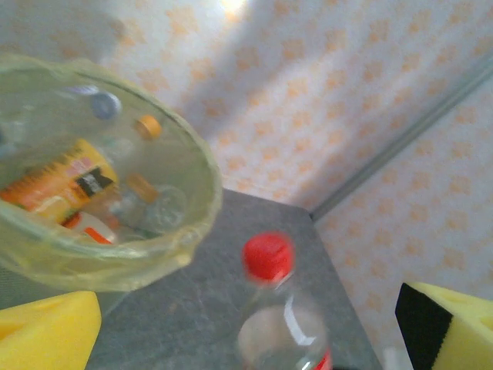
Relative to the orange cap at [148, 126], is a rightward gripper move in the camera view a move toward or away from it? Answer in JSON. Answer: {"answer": "away from"}
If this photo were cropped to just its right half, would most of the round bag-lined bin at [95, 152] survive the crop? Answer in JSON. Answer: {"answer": "no"}
